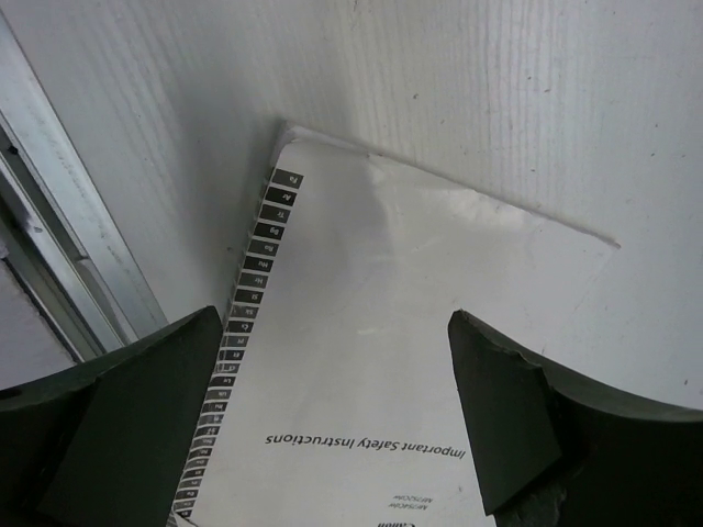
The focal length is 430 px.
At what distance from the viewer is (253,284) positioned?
7.21 inches

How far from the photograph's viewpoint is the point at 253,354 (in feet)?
0.660

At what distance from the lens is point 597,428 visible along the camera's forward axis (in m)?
0.061

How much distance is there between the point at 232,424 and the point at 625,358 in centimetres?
24.3

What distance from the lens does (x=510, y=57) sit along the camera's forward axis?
172 mm

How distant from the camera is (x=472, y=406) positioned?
0.402 ft

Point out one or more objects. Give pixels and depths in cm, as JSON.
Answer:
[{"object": "booklet", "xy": [374, 363], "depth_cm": 22.9}]

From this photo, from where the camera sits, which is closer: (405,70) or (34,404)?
(34,404)

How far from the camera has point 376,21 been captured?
0.158 metres

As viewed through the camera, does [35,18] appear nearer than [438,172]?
Yes

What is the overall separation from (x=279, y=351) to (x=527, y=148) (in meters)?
0.148

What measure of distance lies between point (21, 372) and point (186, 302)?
0.085 metres

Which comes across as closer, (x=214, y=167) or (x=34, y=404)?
(x=34, y=404)

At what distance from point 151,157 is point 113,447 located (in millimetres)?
119

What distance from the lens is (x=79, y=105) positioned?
0.155 meters

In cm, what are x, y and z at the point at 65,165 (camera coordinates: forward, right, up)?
(16.6, -11.1, 4.1)

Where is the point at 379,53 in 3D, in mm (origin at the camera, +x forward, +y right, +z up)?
(163, 11, 83)

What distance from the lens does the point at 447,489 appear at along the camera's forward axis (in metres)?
0.303
